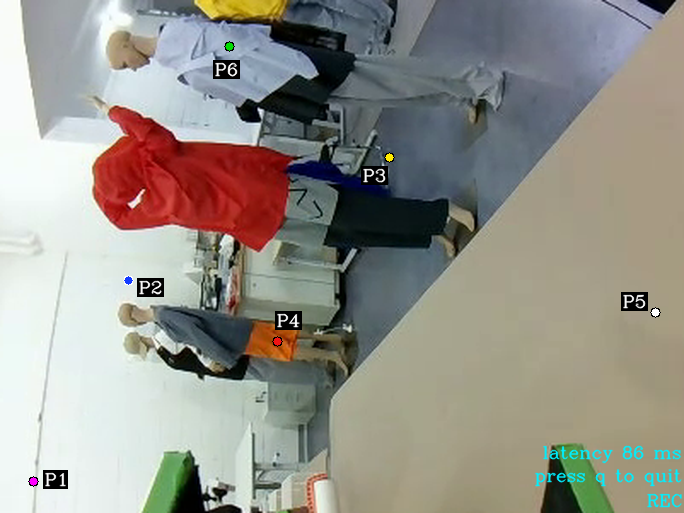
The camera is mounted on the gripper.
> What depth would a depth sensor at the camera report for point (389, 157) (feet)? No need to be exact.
The depth is 13 ft.
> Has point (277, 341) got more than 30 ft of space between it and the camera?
No
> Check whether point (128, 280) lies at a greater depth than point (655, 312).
Yes
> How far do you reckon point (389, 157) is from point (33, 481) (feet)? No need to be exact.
Close to 12 ft.
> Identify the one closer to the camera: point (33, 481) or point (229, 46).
Point (229, 46), by the look of it.
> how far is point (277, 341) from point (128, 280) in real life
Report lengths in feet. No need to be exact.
That's roughly 5 ft.
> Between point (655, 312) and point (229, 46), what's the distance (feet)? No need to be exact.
That's roughly 7 ft.
